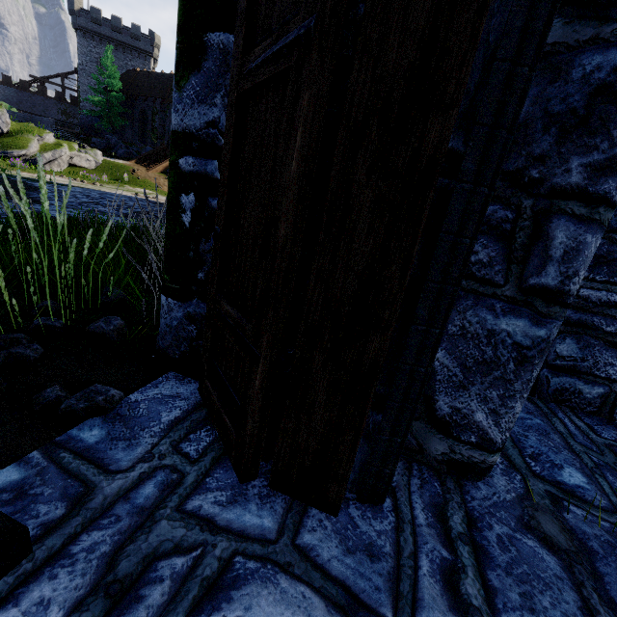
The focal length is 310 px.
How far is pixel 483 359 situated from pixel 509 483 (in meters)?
0.88

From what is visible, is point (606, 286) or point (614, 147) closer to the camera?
point (614, 147)

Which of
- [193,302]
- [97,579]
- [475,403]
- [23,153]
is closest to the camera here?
[97,579]

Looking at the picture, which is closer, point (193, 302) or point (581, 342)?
point (193, 302)

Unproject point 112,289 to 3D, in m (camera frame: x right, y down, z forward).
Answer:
(-2.05, -0.20, 3.23)

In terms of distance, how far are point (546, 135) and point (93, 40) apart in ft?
224

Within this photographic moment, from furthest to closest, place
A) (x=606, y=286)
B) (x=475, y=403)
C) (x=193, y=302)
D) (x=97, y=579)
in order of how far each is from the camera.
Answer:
1. (x=606, y=286)
2. (x=193, y=302)
3. (x=475, y=403)
4. (x=97, y=579)

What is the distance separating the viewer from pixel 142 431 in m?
1.70

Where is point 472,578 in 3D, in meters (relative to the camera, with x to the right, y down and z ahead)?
(0.69, 1.13, 1.29)

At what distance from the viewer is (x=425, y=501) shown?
63.9 inches

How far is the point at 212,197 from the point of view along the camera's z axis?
188cm

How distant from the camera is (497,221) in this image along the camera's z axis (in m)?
1.47

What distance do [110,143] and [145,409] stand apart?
128 ft

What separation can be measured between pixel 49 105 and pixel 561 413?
69.8 m

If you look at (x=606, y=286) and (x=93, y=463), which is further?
(x=606, y=286)

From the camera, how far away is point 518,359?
1.59 meters

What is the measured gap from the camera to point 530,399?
3.04m

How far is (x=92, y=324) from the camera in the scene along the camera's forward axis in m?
2.61

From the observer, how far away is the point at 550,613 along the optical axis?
1225 mm

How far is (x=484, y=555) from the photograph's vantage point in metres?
1.40

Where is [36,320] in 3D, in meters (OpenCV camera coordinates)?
(-2.15, 0.10, 2.44)

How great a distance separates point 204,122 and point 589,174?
194cm

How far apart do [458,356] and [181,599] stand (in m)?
1.57
